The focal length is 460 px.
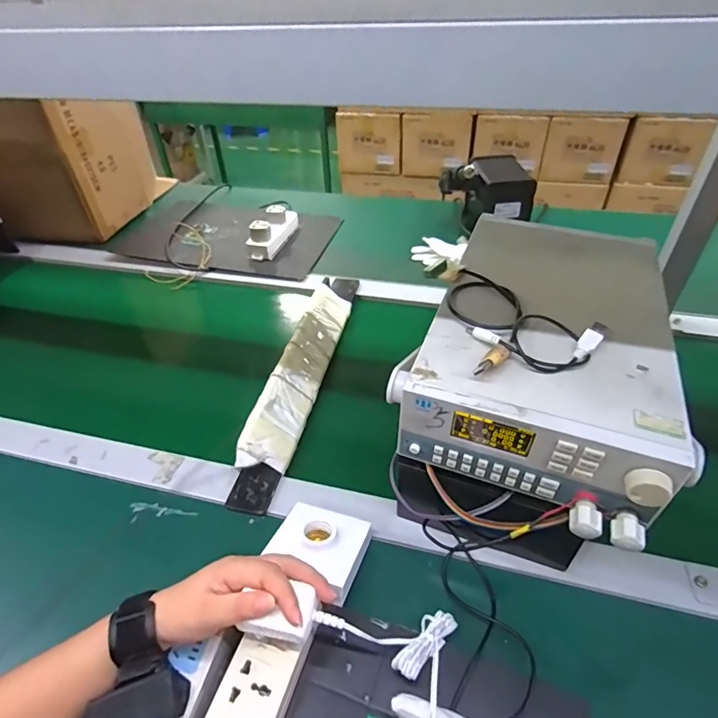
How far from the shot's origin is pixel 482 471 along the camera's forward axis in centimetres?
40.3

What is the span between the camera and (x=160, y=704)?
345mm

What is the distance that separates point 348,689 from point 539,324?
36.2 centimetres

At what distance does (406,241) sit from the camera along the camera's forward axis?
107.7cm

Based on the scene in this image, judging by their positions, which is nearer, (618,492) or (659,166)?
(618,492)

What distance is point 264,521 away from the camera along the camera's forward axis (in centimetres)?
52.3

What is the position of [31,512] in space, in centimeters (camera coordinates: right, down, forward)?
(-47.4, 22.2, 66.7)

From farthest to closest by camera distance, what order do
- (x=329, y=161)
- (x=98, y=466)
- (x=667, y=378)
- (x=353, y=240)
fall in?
(x=329, y=161) → (x=353, y=240) → (x=98, y=466) → (x=667, y=378)

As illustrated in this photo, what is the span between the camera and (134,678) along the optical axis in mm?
360

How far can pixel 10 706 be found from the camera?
34.7 cm

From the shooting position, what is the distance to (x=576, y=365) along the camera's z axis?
395 mm

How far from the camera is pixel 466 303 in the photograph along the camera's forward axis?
0.472 metres

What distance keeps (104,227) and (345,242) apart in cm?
53.6

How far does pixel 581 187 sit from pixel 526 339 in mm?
1993

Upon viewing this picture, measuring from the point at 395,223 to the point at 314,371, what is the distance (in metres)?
0.565

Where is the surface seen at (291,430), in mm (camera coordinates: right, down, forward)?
(-88, 93, 604)

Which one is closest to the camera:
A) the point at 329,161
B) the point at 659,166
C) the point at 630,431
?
the point at 630,431

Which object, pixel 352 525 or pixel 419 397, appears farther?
pixel 352 525

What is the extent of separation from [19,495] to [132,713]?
456mm

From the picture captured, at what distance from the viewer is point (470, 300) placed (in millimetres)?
474

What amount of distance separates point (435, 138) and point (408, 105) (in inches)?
7.16

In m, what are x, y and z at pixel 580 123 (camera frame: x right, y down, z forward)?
(0.908, -0.965, 1.891)

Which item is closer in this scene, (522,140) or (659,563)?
(659,563)
